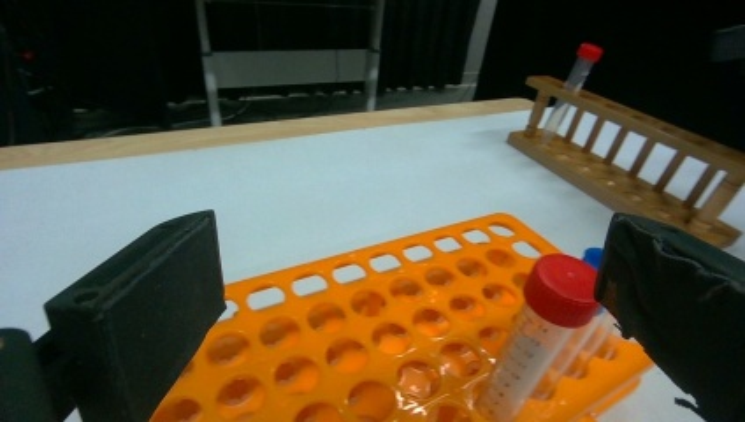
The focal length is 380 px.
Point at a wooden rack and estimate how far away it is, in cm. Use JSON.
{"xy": [608, 181], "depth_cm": 40.4}
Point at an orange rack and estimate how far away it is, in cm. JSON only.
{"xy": [357, 336], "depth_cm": 17.3}
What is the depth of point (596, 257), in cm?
11.4
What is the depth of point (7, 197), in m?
0.30
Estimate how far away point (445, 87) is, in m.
2.80
